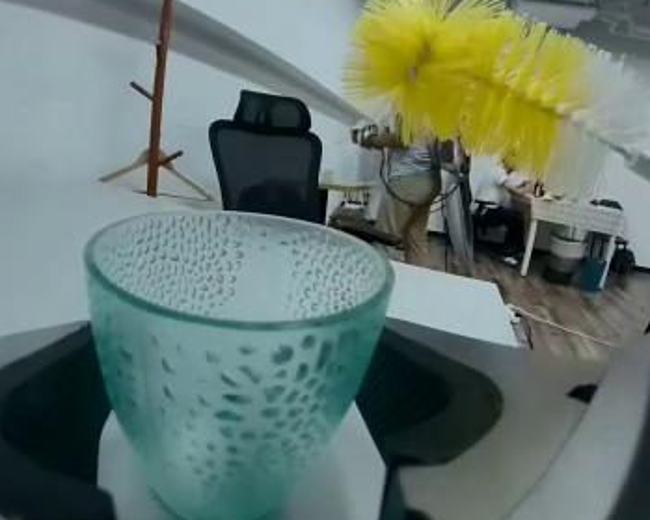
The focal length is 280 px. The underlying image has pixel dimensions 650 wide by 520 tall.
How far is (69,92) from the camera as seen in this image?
53.9 cm

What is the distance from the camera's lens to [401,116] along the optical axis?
10.6cm

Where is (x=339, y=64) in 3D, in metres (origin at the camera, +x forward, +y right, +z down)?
(2.203, 0.233, -1.730)

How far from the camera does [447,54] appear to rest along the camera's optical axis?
0.09 meters

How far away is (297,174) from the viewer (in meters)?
1.16

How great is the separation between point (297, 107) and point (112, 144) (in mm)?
787

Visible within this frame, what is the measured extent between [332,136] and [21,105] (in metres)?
2.64

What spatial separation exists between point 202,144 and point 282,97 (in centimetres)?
46.4

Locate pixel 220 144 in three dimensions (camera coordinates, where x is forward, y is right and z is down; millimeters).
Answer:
(932, -377, -426)

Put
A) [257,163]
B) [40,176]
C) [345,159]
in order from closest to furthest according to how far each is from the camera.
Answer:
[40,176] → [257,163] → [345,159]

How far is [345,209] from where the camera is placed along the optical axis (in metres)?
3.42

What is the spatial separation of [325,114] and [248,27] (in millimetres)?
1465

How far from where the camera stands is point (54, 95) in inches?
19.66

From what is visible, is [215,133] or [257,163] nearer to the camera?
[215,133]

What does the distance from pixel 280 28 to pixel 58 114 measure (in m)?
1.36

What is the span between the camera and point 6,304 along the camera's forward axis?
0.12 meters

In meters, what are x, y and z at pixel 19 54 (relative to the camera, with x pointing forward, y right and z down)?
(0.343, -0.850, -0.553)

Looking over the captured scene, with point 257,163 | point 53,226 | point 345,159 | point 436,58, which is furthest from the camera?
point 345,159

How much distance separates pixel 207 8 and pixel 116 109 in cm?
61.3

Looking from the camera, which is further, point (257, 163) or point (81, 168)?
point (257, 163)

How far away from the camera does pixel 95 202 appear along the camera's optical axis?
1.419 feet

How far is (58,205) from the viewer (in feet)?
1.17

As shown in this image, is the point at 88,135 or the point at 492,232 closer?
the point at 88,135
